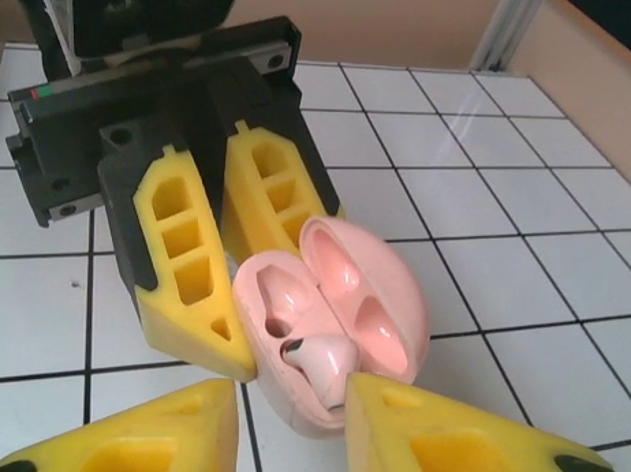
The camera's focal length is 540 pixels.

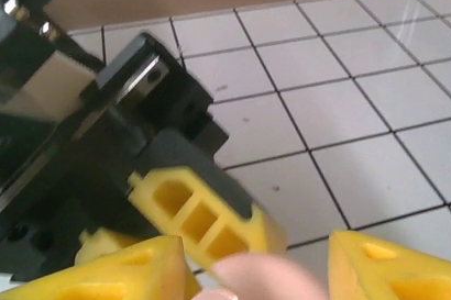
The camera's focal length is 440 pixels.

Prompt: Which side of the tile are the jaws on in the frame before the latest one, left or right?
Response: right

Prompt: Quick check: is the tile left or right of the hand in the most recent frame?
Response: right

